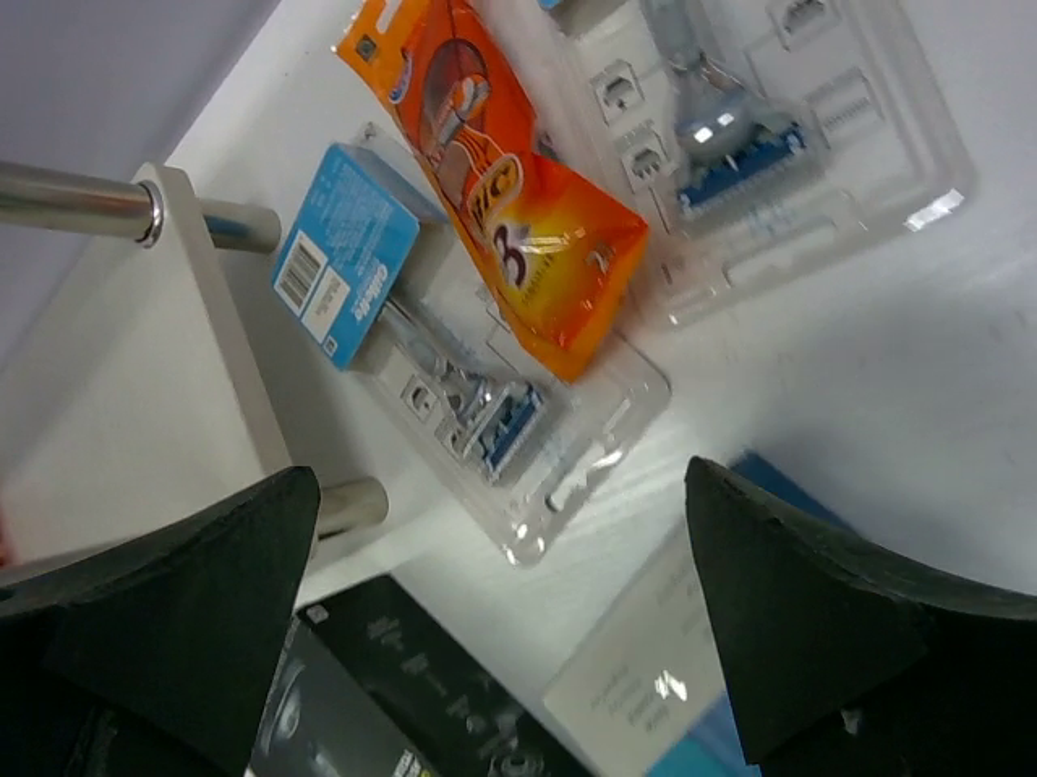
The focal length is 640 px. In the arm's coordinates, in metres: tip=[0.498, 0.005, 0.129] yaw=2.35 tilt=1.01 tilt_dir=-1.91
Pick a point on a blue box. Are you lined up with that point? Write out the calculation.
Blue box: at (362, 217)
Going straight down, the gripper lands at: (661, 444)
Offset right in the picture: about -0.124 m
Offset up in the picture: about 0.094 m
Picture right, in the arm's axes = (cos(yaw), sin(yaw)) = (cos(2.35), sin(2.35)) = (-0.703, 0.711)
Picture up, in the arm's axes = (-sin(yaw), cos(yaw)) = (-0.711, -0.703)
Move = offset right * picture right + offset up * picture up = -0.124 * (-0.703, 0.711) + 0.094 * (-0.711, -0.703) = (0.020, -0.154) m
New position = tip + move = (0.498, 0.005) + (0.020, -0.154) = (0.518, -0.149) m
Length of the move = sqrt(0.020^2 + (-0.154)^2) = 0.155 m
Lined up (within 0.02 m)? 0.155 >= 0.02, so no
